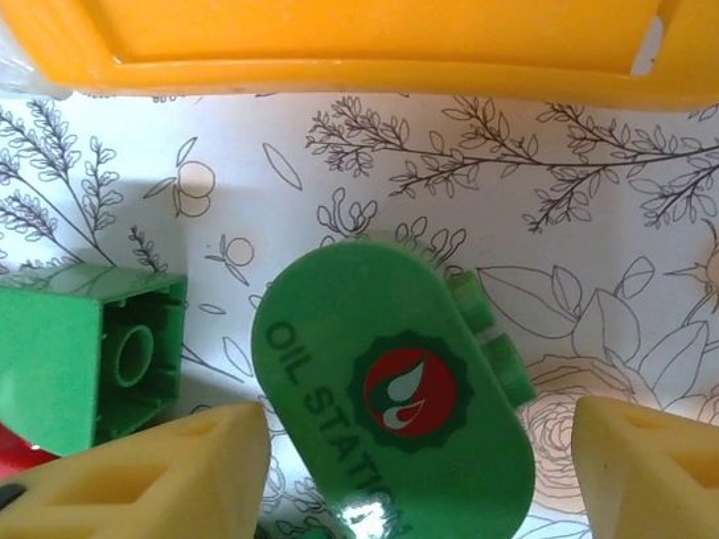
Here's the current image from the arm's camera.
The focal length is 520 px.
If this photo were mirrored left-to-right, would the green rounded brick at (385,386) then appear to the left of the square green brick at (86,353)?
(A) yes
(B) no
A
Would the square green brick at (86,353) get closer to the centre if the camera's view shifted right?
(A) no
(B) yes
A
